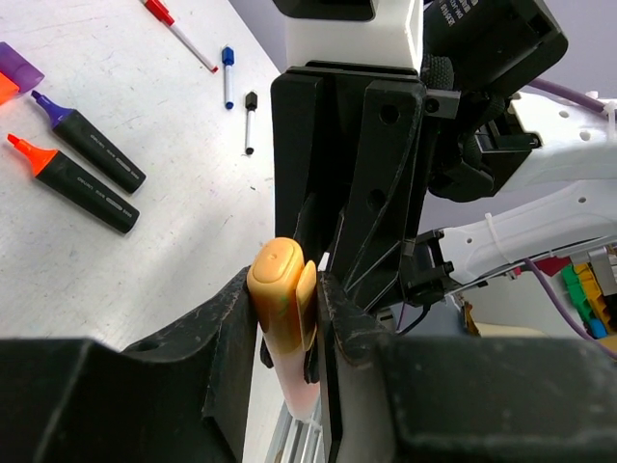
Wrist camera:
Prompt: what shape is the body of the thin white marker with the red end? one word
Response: cylindrical

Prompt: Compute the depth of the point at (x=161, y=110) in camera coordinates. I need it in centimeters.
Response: ~38.9 cm.

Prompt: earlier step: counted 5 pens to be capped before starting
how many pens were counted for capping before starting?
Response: 5 pens

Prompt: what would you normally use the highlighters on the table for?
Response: marking or highlighting text

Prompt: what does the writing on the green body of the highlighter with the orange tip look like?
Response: that highlighter's body is black, not green, with small pale writing on it.

